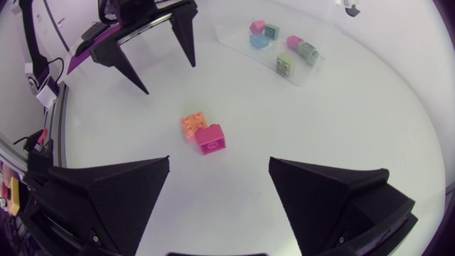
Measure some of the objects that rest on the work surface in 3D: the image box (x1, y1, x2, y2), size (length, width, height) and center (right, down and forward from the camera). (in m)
1. magenta toy brick: [195, 124, 226, 155]; [0.032, 0.021, 0.032]; [-0.021, 0.015, 0.199] m

